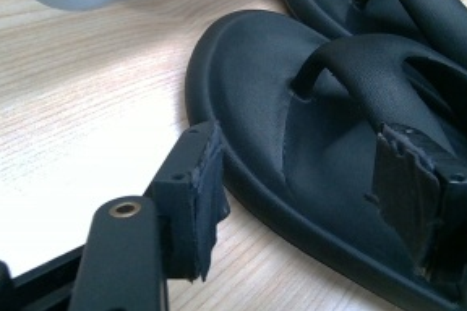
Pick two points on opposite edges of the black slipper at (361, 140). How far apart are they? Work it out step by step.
Actual size ≈ 11.1 cm
Opposite edges: (300, 248), (416, 44)
Apparent size = √((416 - 300)² + (248 - 44)²) = 235 px
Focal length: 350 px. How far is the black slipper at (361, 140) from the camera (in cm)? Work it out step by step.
Depth = focal length · actual size / apparent size = 350 · 11.1 / 235 = 16.5 cm
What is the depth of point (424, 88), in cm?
19.7
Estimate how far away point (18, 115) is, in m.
0.15
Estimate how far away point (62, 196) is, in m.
0.14
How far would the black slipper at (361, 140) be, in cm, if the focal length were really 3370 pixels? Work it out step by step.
Depth = focal length · actual size / apparent size = 3370 · 11.1 / 235 = 159.2 cm
